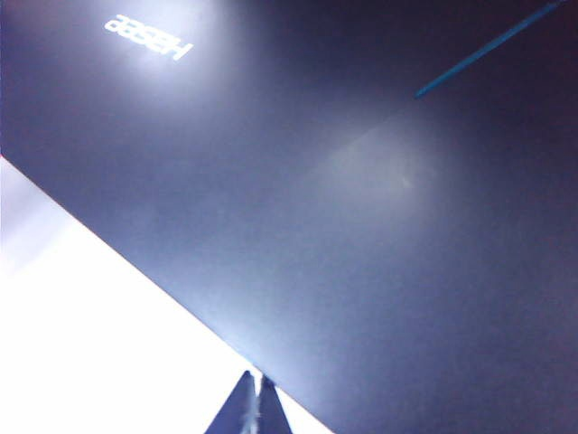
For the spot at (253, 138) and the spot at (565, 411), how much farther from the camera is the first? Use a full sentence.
Along the viewing axis, the spot at (253, 138) lies beyond the spot at (565, 411) by 5.1 centimeters.
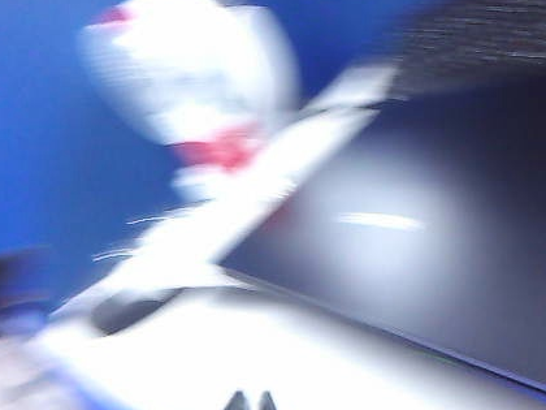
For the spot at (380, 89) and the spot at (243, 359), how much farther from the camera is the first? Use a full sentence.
Along the viewing axis, the spot at (380, 89) lies beyond the spot at (243, 359) by 15.3 centimeters.
